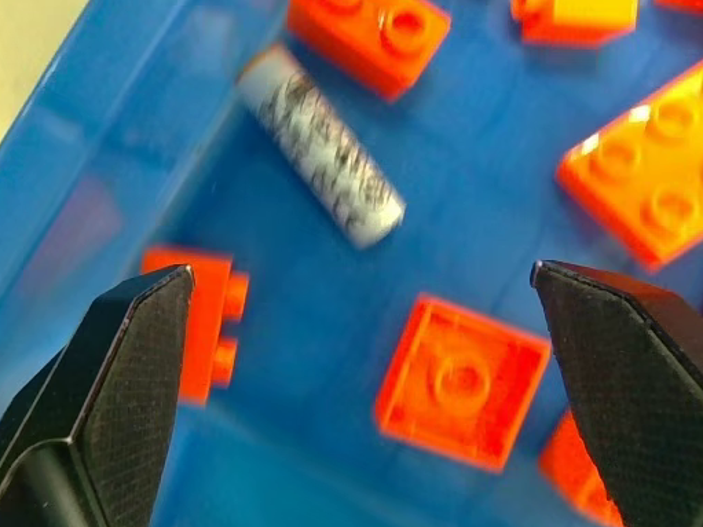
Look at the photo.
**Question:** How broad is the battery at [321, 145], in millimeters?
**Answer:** Roughly 15 millimeters.

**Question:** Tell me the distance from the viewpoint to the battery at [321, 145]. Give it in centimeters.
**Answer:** Maybe 12.2 centimeters.

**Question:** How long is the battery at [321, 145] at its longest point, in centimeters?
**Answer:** Around 5.0 centimeters, longest side.

